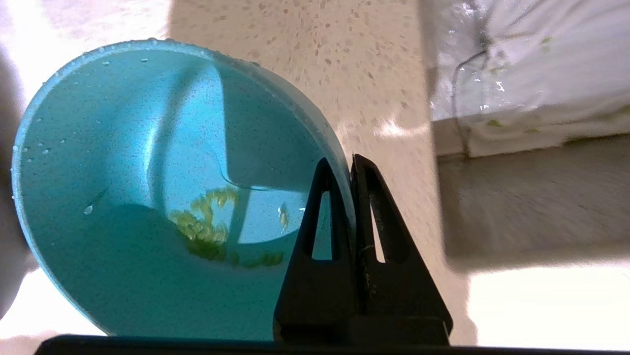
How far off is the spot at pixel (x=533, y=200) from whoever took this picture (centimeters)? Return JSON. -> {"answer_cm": 30.7}
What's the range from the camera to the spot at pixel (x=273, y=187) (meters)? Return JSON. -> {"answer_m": 0.155}
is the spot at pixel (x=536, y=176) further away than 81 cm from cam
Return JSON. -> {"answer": false}
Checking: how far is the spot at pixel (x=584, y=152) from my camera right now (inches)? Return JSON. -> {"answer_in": 13.9}
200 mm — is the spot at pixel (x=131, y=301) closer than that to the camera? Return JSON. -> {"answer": true}
